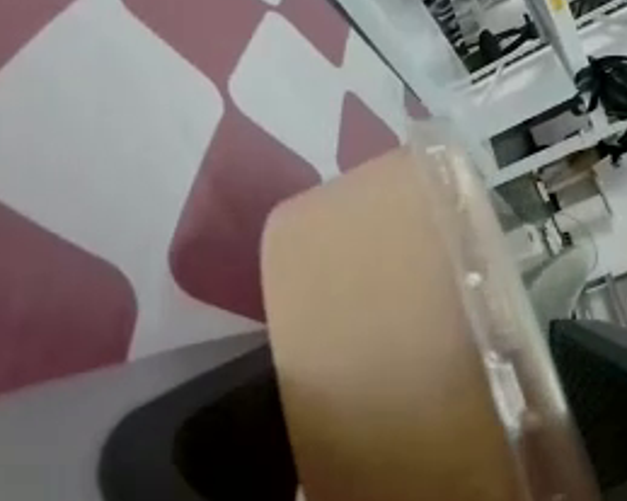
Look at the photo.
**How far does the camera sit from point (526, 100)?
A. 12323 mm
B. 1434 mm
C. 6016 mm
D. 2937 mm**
B.

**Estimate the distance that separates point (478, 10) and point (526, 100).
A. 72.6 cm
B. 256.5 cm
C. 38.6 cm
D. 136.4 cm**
B.

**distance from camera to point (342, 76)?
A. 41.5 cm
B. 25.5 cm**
B.

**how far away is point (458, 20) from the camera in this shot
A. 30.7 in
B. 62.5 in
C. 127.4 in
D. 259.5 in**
C.

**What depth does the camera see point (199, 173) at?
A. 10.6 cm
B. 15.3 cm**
B.

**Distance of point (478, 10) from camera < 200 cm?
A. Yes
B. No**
B.

